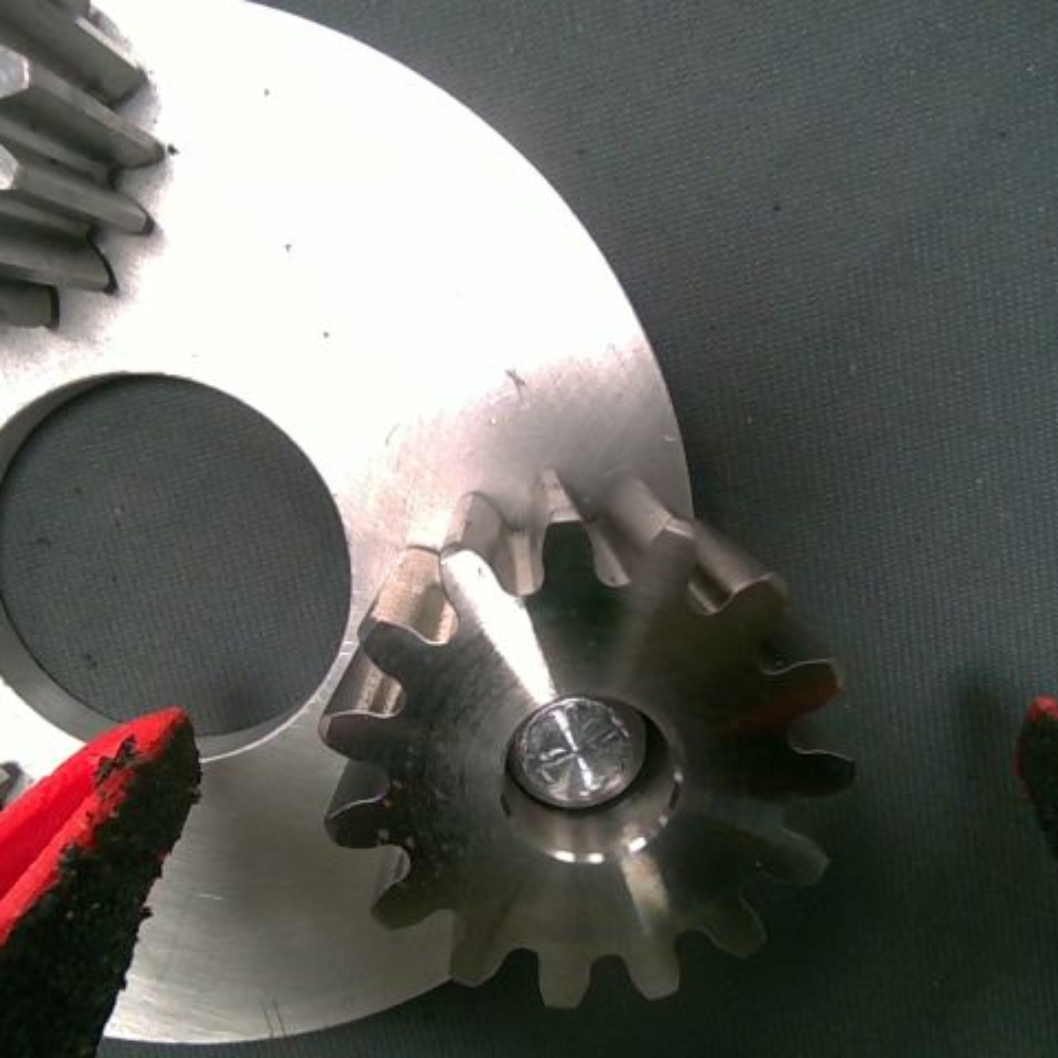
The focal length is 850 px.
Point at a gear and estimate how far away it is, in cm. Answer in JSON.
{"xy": [563, 710], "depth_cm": 8.2}
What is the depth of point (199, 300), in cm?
10.1
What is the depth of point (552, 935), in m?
0.086
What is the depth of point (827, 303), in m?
0.110
